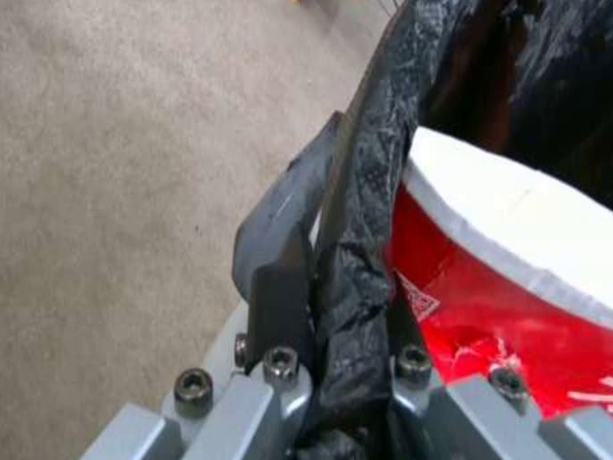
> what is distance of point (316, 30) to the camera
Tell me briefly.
Roughly 1.429 metres.
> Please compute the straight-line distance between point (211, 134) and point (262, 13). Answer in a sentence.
That's roughly 0.489 metres.
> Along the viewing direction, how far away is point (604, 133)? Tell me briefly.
Depth: 0.192 metres.
